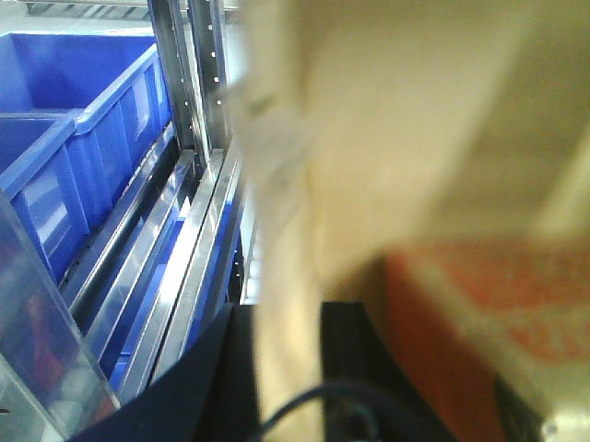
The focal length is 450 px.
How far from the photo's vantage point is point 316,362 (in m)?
0.098

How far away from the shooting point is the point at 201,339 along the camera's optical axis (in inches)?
3.80

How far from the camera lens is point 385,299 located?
7.47 inches

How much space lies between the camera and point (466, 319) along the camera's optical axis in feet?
0.460

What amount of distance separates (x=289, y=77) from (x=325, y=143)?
28 mm

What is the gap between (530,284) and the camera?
16.1 cm

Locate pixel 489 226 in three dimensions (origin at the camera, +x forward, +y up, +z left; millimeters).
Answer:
(192, -11, -86)

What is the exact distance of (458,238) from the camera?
19.0cm

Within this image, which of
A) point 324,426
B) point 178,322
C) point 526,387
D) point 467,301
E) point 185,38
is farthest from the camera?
point 185,38

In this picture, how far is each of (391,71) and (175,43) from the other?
2.263ft

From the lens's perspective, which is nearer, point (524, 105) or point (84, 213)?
point (524, 105)

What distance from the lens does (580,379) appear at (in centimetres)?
11.0

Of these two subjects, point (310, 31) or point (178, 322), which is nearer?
point (310, 31)

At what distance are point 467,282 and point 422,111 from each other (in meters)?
0.064

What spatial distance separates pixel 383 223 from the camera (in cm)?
18.7

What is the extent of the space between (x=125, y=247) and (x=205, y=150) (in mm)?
297

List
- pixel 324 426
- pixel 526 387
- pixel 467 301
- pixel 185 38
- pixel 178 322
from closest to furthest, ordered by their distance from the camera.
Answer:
pixel 324 426 → pixel 526 387 → pixel 467 301 → pixel 178 322 → pixel 185 38

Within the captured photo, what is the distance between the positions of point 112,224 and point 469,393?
1.933 feet

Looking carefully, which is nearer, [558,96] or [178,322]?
[558,96]

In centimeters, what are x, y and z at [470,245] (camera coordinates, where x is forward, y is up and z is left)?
(18.6, -1.8, -7.6)

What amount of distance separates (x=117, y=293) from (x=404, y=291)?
0.443 m

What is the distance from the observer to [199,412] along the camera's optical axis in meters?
0.071

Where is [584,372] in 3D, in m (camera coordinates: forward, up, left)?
(0.113, -0.042, -0.074)
